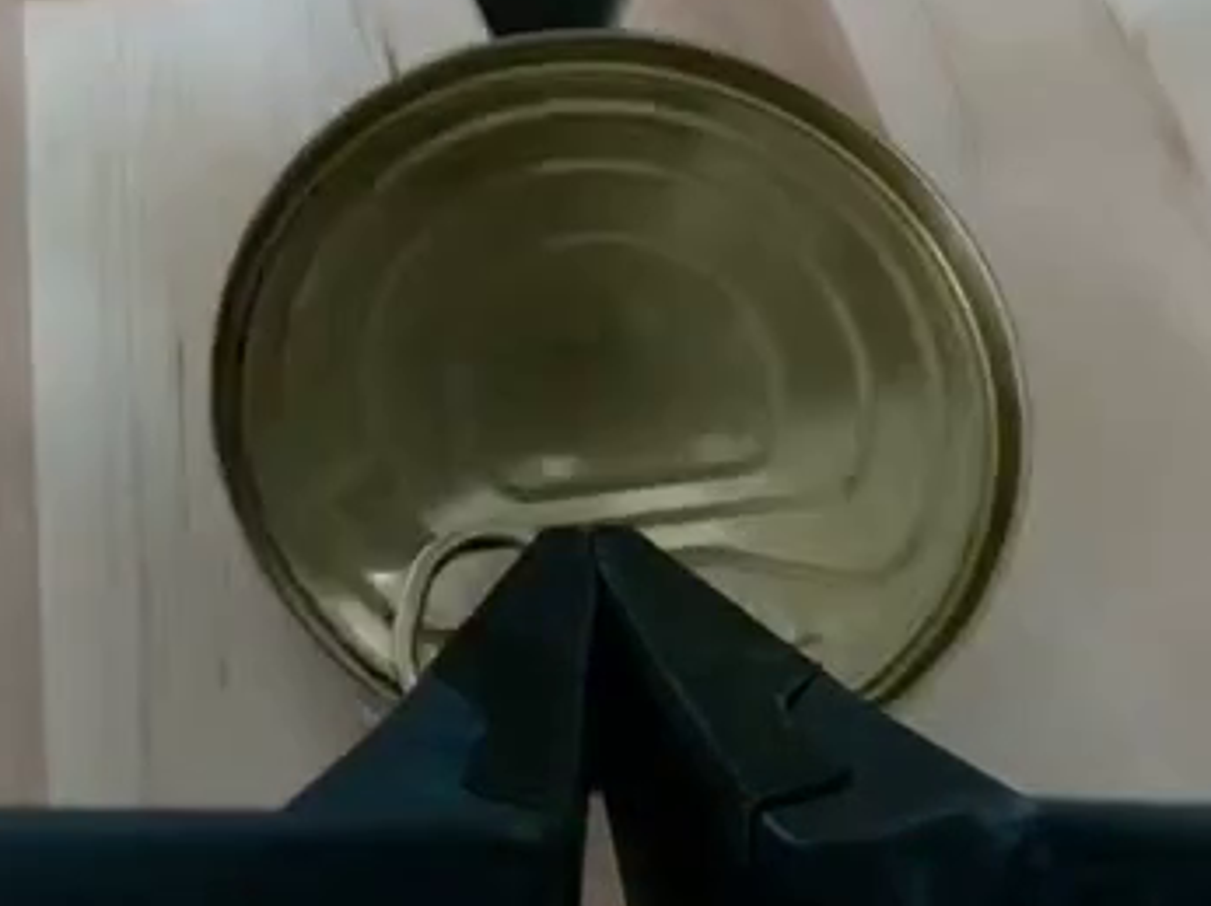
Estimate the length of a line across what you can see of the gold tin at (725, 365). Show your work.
Actual size ~ 8.8 cm
Edges: (215, 358), (1016, 369)
Size in pixels = sqrt((1016 - 215)**2 + (369 - 358)**2) = 801 px
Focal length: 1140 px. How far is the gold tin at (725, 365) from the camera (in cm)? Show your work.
Distance from the camera = focal length * actual size / size in pixels = 1140 * 8.8 / 801 = 12.5 cm
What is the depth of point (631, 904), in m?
0.09
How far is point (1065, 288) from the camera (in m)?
0.17
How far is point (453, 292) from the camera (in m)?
0.13
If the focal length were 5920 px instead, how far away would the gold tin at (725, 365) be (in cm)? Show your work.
Distance from the camera = focal length * actual size / size in pixels = 5920 * 8.8 / 801 = 65.0 cm
